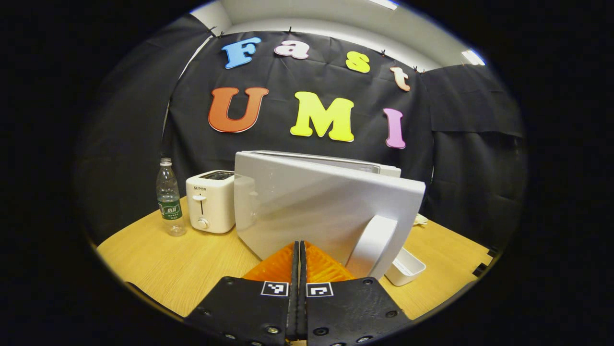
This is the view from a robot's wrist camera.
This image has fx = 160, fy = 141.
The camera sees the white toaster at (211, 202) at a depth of 30.7 cm.
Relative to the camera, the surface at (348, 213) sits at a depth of 13.5 cm.
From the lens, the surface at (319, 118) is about 73.3 cm away.
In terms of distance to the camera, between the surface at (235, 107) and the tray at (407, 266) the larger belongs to the surface at (235, 107).
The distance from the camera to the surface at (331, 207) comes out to 14.5 cm.
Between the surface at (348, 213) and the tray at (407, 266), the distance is 28.1 cm.
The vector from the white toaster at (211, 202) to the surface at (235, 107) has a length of 57.4 cm.
